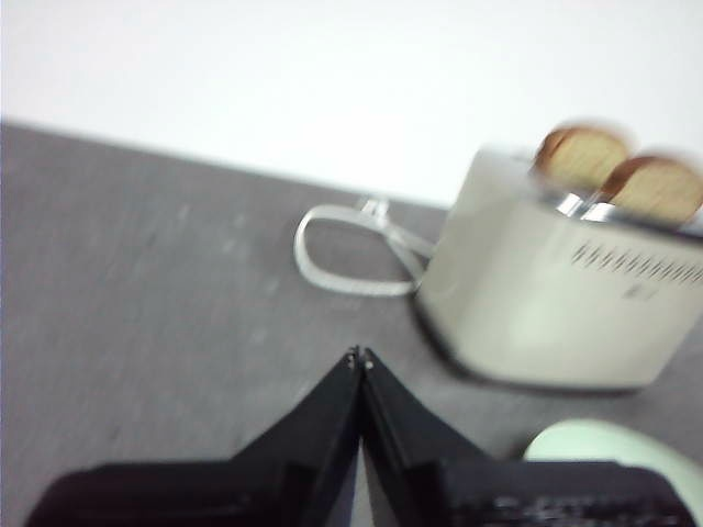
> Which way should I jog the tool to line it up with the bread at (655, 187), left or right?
Right.
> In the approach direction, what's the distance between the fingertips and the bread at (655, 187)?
About 29cm.
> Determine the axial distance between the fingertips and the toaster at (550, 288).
Still 25cm.
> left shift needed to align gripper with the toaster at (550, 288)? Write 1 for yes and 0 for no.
0
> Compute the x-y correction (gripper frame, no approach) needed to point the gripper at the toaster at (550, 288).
Move 15cm to the right and 9cm down.
